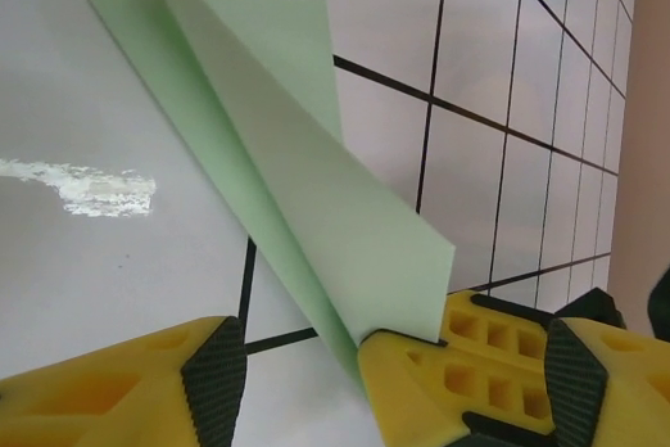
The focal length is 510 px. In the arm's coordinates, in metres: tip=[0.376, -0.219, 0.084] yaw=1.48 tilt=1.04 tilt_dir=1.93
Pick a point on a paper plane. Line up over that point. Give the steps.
Paper plane: pixel (299, 153)
Where the gripper would land: (159, 272)
Gap right in the picture ≈ 0.017 m
Gap up in the picture ≈ 0.032 m
Picture right, in the arm's axes = (cos(yaw), sin(yaw)) = (cos(1.48), sin(1.48)) = (0.091, 0.996)
Picture up, in the arm's axes = (-sin(yaw), cos(yaw)) = (-0.996, 0.091)
Move = gap right × picture right + gap up × picture up = 0.017 × (0.091, 0.996) + 0.032 × (-0.996, 0.091) = (-0.030, 0.020) m
Goal = tip + move = (0.376, -0.219) + (-0.030, 0.020) = (0.346, -0.199) m
Distance to move = √((-0.030)² + 0.020²) = 0.036 m
Lined up before the move (within 0.02 m)? 0.036 ≥ 0.02, so no
